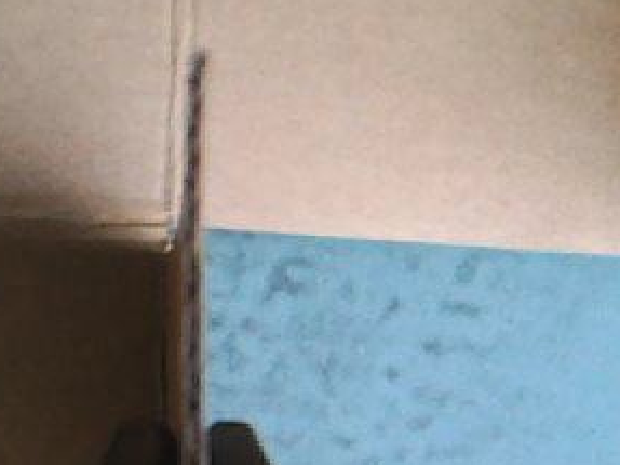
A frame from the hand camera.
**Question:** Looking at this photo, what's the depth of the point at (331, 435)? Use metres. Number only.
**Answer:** 0.227

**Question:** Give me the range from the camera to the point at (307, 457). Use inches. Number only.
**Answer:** 8.8

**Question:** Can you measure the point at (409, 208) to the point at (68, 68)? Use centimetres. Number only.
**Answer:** 8.1

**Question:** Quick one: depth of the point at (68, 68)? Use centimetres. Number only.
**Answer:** 18.9

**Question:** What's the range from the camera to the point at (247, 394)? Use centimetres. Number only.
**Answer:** 21.5

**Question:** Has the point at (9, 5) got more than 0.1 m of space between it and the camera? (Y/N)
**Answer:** Y.

